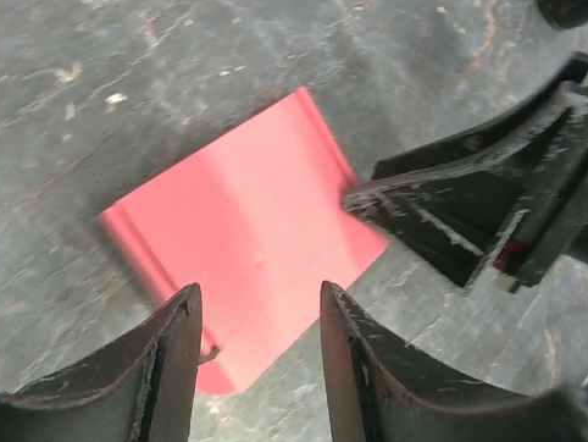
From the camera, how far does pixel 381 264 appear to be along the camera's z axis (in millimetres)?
311

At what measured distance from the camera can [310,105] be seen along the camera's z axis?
0.876ft

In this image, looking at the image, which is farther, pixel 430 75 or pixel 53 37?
pixel 430 75

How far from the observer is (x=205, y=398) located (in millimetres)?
239

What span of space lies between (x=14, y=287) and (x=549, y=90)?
26.3 cm

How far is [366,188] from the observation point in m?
0.256

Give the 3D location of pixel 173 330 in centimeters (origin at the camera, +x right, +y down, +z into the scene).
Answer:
(-2.7, 2.4, 10.4)

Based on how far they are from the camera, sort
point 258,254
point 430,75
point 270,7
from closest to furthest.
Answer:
point 258,254
point 270,7
point 430,75

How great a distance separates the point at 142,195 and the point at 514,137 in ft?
0.528

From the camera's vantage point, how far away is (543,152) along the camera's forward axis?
20.0 centimetres

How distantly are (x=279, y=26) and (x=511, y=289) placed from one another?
7.82 inches

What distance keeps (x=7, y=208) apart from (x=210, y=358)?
112mm

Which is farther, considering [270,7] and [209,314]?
[270,7]

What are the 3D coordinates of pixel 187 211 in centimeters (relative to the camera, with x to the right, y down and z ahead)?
(-4.9, -0.4, 21.9)

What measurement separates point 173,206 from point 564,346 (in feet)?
1.151

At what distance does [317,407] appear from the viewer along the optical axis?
0.272 metres

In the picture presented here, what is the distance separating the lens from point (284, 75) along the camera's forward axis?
291 millimetres

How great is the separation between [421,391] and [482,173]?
6.52 inches

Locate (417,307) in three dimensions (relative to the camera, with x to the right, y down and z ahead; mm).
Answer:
(82, 57, 322)

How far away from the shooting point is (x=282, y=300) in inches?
9.52

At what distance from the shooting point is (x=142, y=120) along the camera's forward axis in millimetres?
241

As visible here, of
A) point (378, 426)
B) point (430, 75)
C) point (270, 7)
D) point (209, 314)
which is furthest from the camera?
point (430, 75)
